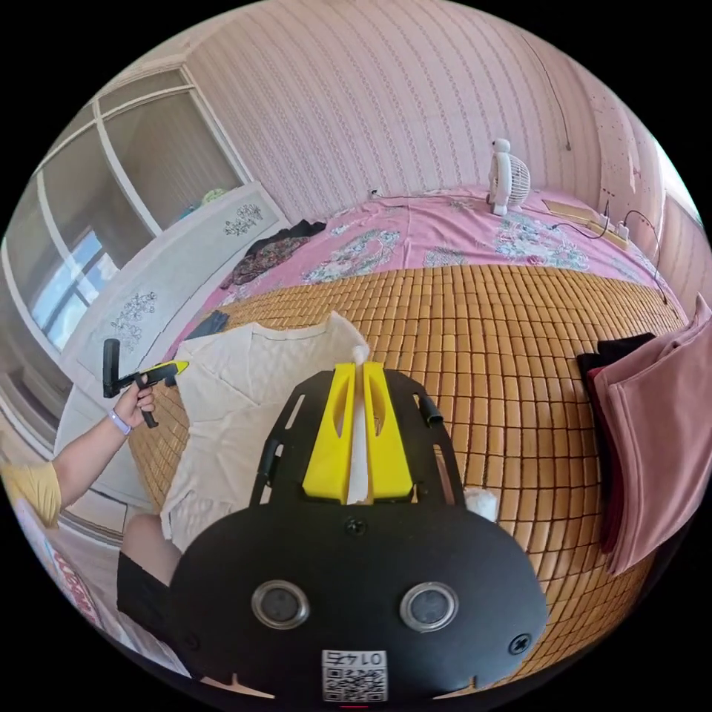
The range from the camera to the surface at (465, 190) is 85.9 centimeters.
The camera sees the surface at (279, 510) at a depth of 4.7 centimeters.
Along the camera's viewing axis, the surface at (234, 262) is 119.2 centimeters out.
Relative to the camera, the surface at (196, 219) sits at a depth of 91.4 centimeters.
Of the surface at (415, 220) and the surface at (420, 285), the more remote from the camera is the surface at (415, 220).
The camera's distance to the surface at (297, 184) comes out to 127.2 centimeters.
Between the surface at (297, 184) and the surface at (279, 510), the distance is 197.2 centimeters.
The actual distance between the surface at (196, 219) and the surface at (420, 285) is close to 147.7 centimeters.
